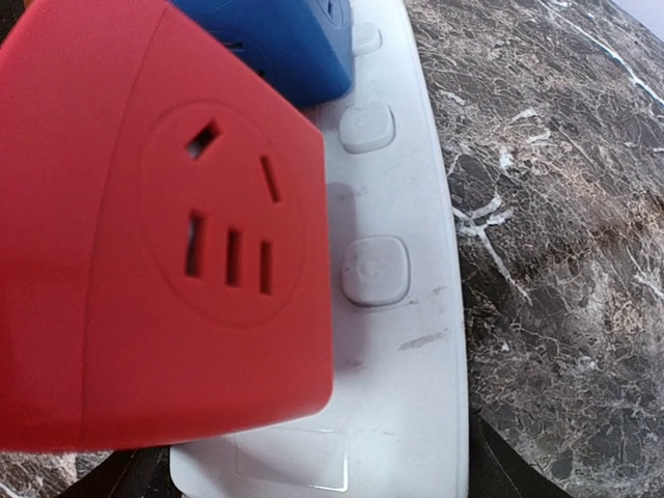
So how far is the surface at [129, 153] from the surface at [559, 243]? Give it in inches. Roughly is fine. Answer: 8 inches
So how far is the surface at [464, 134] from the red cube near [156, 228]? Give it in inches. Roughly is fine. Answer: 7 inches
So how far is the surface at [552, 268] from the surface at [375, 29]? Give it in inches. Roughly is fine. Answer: 6 inches
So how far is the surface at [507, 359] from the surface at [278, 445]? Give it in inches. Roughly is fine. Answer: 5 inches
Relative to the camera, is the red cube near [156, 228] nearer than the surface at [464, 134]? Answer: yes
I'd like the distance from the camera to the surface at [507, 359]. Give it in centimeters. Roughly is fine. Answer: 15 centimeters
